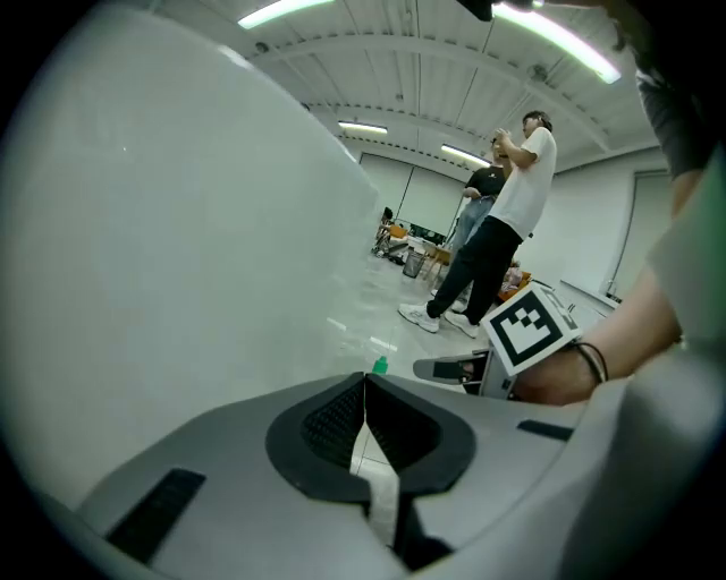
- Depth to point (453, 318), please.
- around 124 centimeters
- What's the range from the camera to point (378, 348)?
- around 77 centimeters
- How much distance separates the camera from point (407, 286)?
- around 179 centimeters
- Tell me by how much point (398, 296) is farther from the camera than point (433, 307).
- around 41 centimeters
